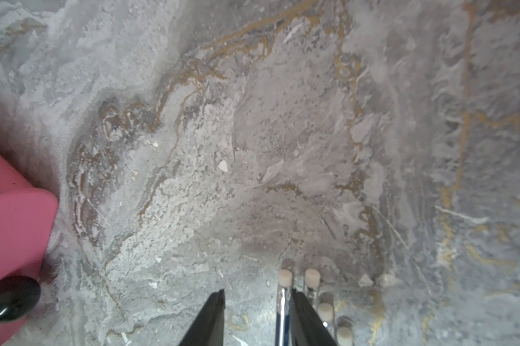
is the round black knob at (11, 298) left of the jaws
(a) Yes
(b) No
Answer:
(a) Yes
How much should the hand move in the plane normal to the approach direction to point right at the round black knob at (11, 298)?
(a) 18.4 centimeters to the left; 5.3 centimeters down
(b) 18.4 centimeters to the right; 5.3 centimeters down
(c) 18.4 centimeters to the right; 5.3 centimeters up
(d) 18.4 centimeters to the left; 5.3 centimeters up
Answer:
(a) 18.4 centimeters to the left; 5.3 centimeters down
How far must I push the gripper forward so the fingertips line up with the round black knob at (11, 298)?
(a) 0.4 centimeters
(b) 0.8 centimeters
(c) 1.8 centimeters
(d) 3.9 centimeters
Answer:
(d) 3.9 centimeters
